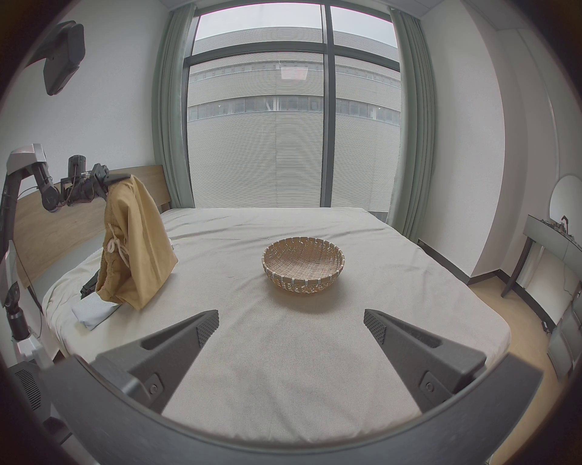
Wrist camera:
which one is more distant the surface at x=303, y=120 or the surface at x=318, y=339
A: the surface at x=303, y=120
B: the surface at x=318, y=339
A
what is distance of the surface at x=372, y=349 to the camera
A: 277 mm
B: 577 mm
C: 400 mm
A
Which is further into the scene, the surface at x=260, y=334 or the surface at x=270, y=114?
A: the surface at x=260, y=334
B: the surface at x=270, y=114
B
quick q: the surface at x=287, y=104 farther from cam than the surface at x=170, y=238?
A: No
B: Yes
B
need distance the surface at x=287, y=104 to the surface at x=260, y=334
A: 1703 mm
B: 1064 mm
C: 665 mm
A
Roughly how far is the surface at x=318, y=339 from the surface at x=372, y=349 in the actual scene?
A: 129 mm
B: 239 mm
A
